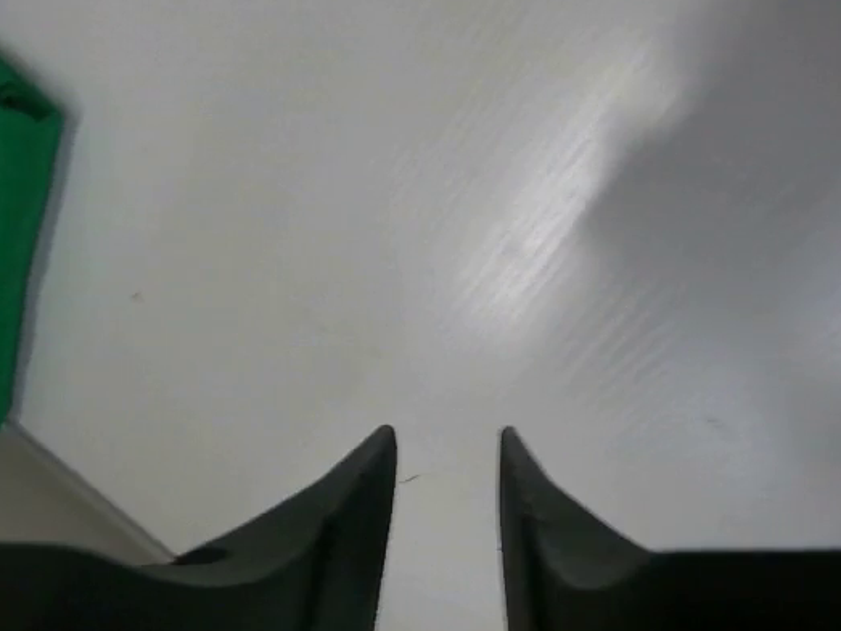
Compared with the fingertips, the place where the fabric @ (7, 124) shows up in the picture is higher.
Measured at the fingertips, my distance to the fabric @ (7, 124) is 10.3 inches.
